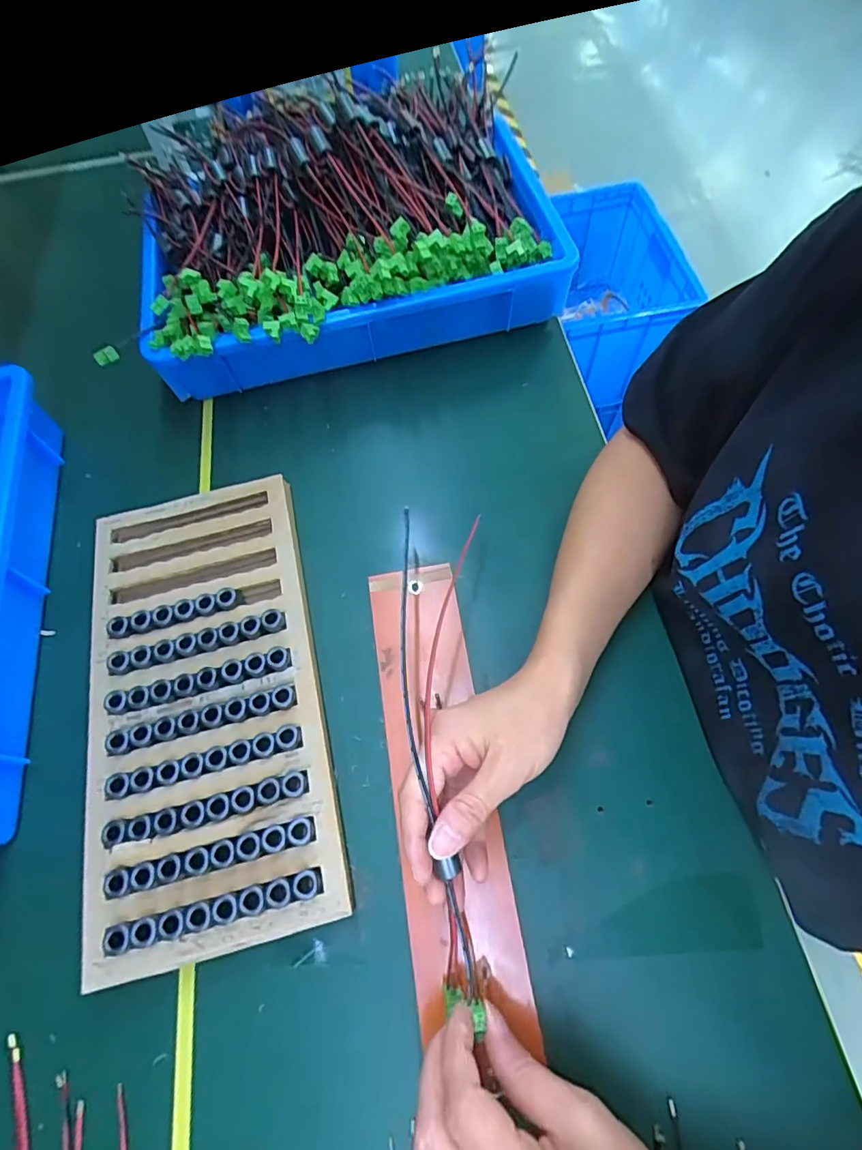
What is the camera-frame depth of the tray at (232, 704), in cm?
42.0
